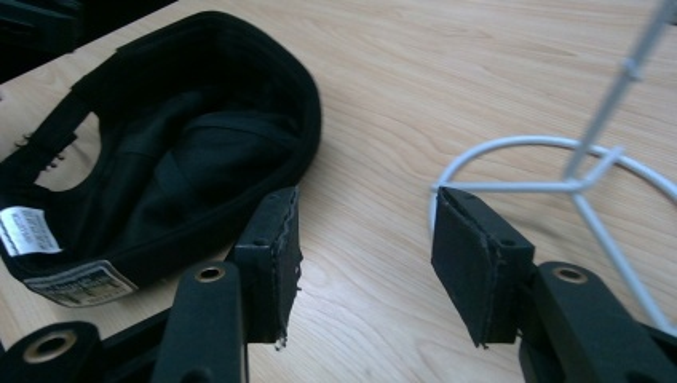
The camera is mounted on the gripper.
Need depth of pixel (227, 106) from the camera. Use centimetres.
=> It's roughly 27 centimetres from the lens.
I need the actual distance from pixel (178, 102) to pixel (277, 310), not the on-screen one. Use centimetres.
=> ~23 centimetres
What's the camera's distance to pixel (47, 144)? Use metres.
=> Its depth is about 0.24 metres.
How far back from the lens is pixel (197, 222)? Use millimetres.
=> Estimated at 181 millimetres.
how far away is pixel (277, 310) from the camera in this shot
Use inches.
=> The depth is 3 inches.
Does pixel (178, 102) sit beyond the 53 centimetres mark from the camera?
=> no
